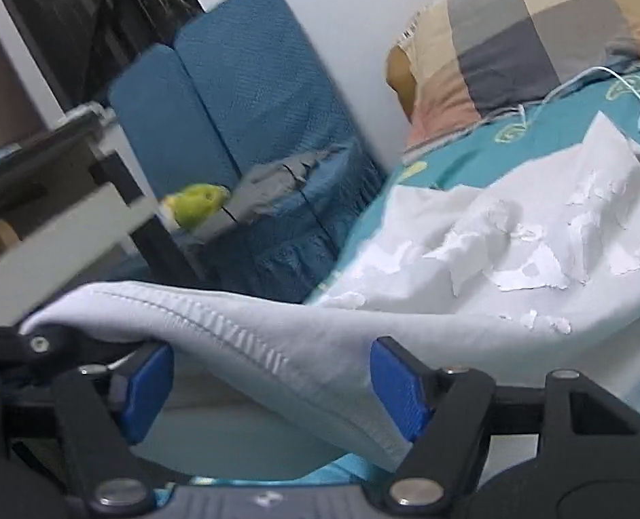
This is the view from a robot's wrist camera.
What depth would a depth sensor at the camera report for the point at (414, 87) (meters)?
Estimated at 1.074 metres.
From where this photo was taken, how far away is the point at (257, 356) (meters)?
It's about 0.133 metres away.
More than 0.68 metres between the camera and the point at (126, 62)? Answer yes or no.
yes
